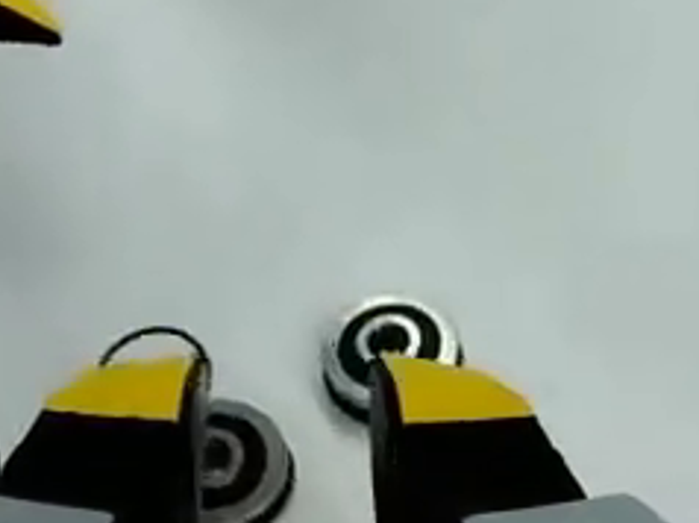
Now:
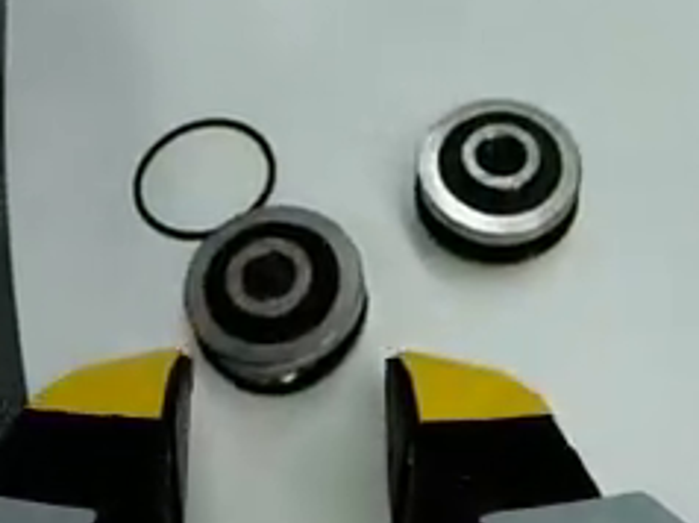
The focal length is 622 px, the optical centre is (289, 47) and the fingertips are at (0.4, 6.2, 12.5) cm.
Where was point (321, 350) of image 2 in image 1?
[258, 508]
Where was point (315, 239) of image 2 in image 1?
[244, 425]
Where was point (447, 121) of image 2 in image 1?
[346, 315]
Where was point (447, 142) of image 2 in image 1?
[344, 335]
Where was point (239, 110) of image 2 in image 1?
[175, 316]
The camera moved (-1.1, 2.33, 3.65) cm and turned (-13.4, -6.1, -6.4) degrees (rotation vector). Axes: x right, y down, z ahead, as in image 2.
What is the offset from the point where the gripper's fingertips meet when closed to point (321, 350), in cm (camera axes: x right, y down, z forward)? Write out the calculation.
In image 1: (258, 508)
Lens distortion: too large to triangulate
Depth by eye ≈ 12.1 cm
Right of the camera ≈ 0.7 cm
Down from the camera ≈ 6.4 cm
Offset = (right, down, depth) - fingertips = (0.7, 6.4, 12.1) - (0.4, 6.2, 12.5) = (0.3, 0.2, -0.4) cm
Between the fingers? yes
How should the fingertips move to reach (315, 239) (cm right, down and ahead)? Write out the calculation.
In image 1: (244, 425)
Lens distortion: too large to triangulate
Depth by eye ≈ 14.0 cm
Right of the camera ≈ 0.6 cm
Down from the camera ≈ 4.5 cm
Offset = (right, down, depth) - fingertips = (0.6, 4.5, 14.0) - (0.4, 6.2, 12.5) = (0.2, -1.7, 1.5) cm
Between the fingers? maybe
